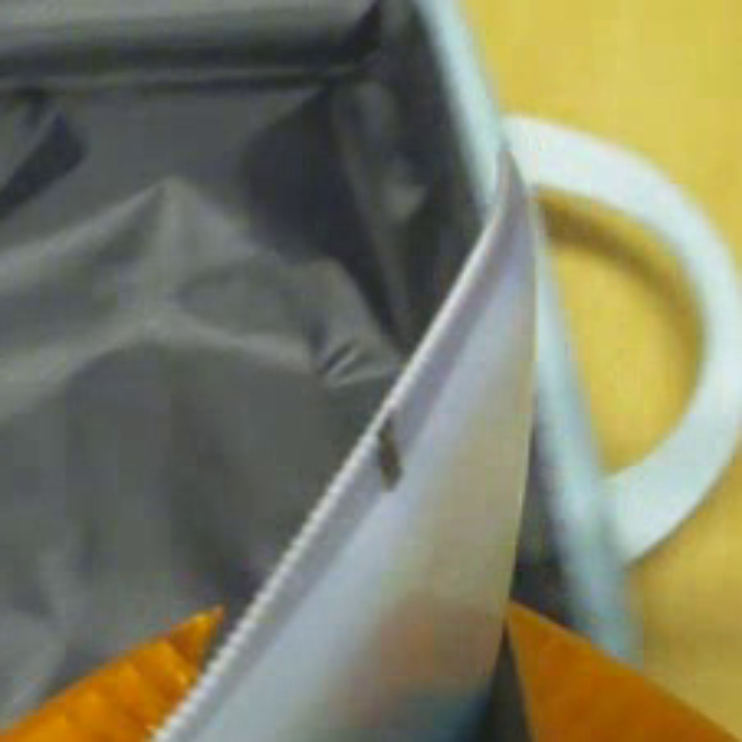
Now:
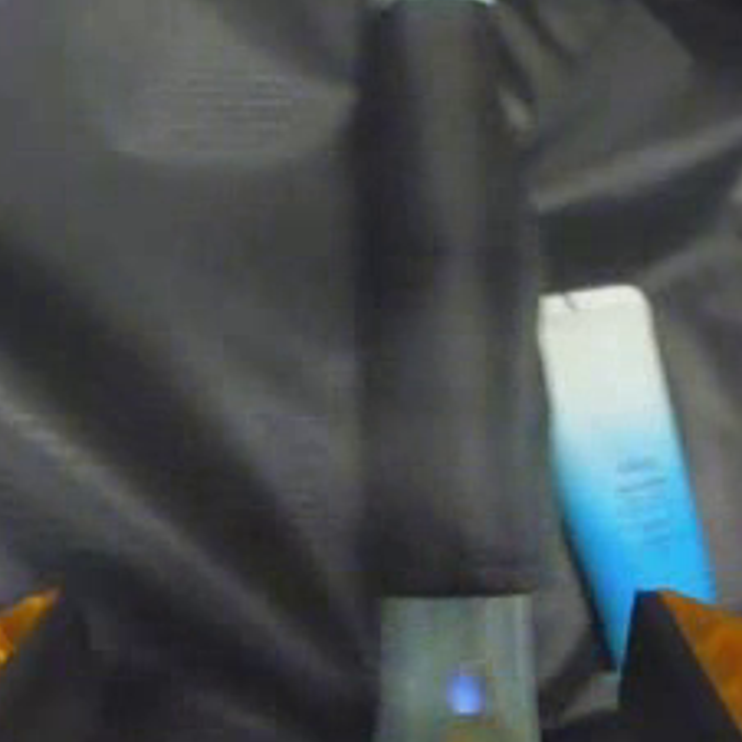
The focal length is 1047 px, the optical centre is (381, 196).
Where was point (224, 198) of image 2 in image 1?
out of view
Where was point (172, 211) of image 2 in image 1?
out of view
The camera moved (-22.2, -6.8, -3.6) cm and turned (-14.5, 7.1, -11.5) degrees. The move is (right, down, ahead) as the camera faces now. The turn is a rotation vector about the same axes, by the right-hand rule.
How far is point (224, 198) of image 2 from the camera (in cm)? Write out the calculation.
Same point in image 1: out of view, so can't triangulate
Depth by eye ≈ 24.6 cm
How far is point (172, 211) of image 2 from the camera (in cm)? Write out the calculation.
Same point in image 1: out of view, so can't triangulate
Depth by eye ≈ 24.2 cm
